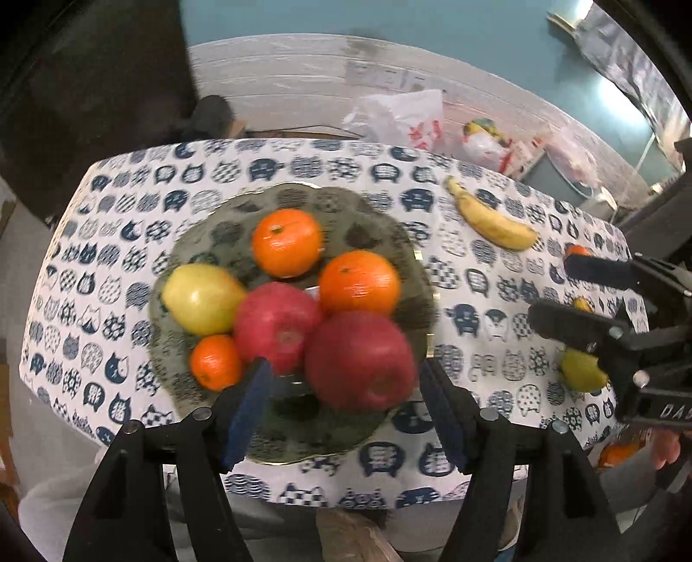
Who's closer to the camera, pixel column 309, row 116 or pixel column 218, row 124? -> Pixel column 218, row 124
Who's closer to the camera, pixel column 266, row 465 or pixel column 427, row 145? -> Pixel column 266, row 465
How far away from the viewer does pixel column 254, row 307 sit in centimetres? No need to be exact. Write numbers in words. -> Seventeen centimetres
How distant is pixel column 266, row 465 from pixel column 413, row 343 in centimetres? No need to be exact. Write numbers in words. -> Sixteen centimetres
depth of pixel column 413, row 343
In centimetres, please. No need to be exact. Write numbers in words. -> Nineteen centimetres
Distance of pixel column 199, row 330 from the lens in centimetres? No need to be exact. Write numbers in words. -> Twenty centimetres
